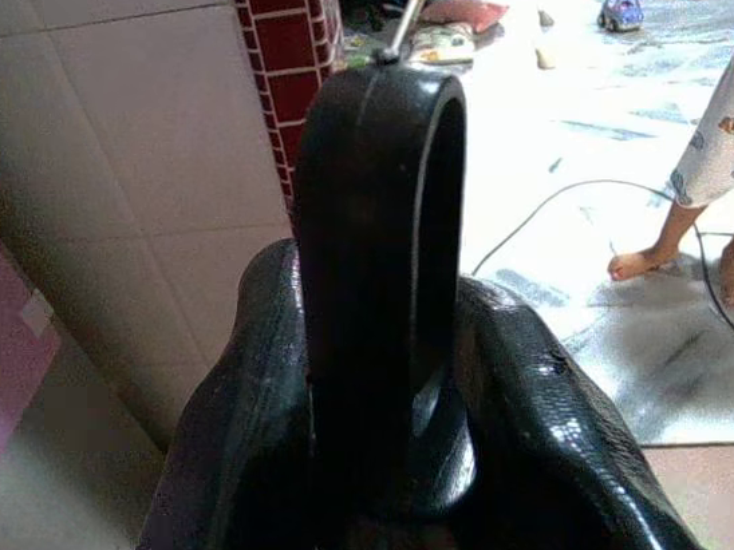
Of point column 122, row 262 and point column 466, row 465, the more distant from the viewpoint is point column 122, row 262.
From the look of it, point column 198, row 285 is 69.2 cm from the camera.
Point column 74, row 12 sits 45.5 cm from the camera.
Of point column 674, row 208 and point column 478, row 288, the camera is closer to point column 478, row 288.
Straight-line distance, point column 674, row 208 to point column 198, row 285: 92.6 cm.
